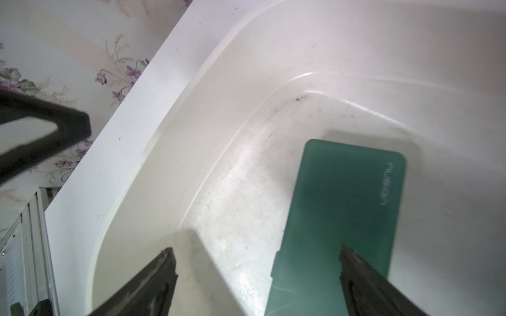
Which way to the dark green case at x=342, y=205 from the tool tip, left or right?
right
